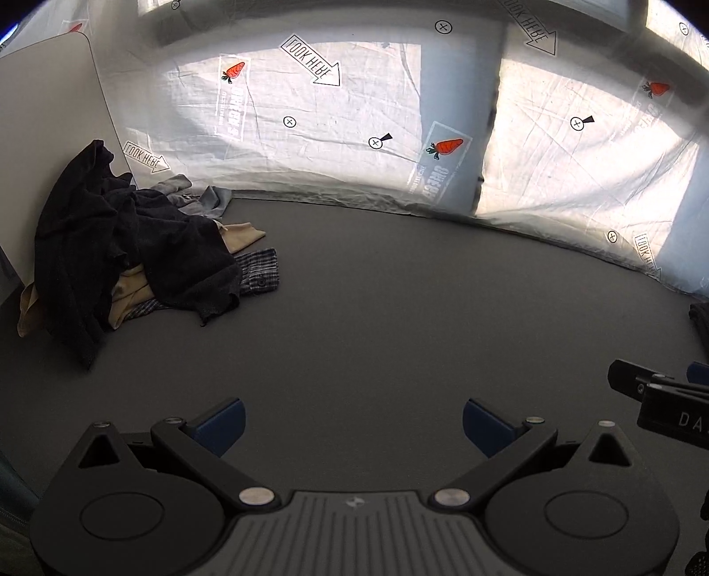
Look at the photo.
(1) how far is it the backlit white sheet @ column 399, row 133 to the dark grey table @ column 399, row 310
(Unit: metres)
Solution: 0.362 m
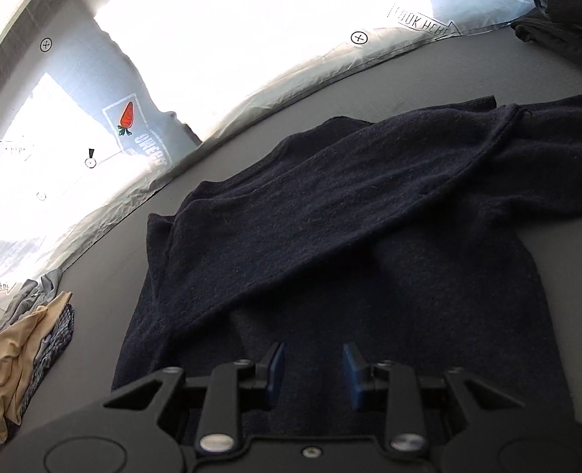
(2) how far is it the surface at column 569, row 126 to the printed sheet @ column 221, row 75
(Unit: metres)
Solution: 0.521 m
